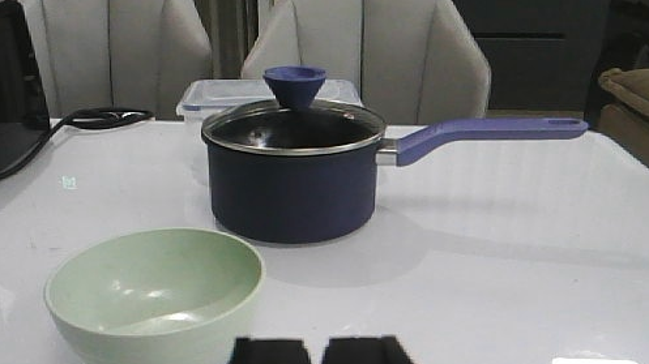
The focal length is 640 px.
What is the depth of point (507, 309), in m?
0.505
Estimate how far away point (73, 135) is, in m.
0.902
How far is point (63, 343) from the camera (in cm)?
46.0
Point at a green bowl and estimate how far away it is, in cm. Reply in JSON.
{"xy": [149, 304], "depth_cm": 50.4}
